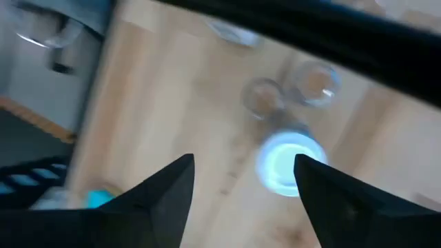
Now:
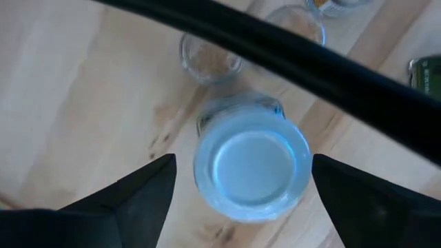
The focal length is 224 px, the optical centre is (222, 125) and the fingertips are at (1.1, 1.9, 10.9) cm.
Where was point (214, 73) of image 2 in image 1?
[266, 112]
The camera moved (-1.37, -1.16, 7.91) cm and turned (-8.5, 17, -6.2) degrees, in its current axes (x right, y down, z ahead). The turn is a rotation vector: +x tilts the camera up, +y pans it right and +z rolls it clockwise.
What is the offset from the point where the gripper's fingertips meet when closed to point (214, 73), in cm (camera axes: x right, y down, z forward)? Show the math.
Match in image 1: (266, 112)
Lens distortion: small
With the camera's turn undone = (266, 112) rotated by (8.5, -17, 6.2) degrees = (202, 80)
Parallax in x = 202 - 214 = -12 px
Pixels from centre = 202 - 222 = -20 px
Depth = (focal length · move right - pixels from centre · move ahead) / parallax = (224 · (-1.37) - (-20) · 7.91) / (-12) = (-306.88 - (-158.2)) / (-12) = -148.68 / (-12) = 12.4 cm
Right of the camera = (x - centre x) · depth / focal length = (214 - 222) · 12.4 / 224 = -0.4 cm
Down from the camera = (y - centre y) · depth / focal length = (73 - 125) · 12.4 / 224 = -2.9 cm
From the fingertips = (right, down, depth) - fingertips = (-0.4, -2.9, 12.4) - (1.1, 1.9, 10.9) = (-1.5, -4.8, 1.5) cm
Would the fingertips close on that exact spot? no
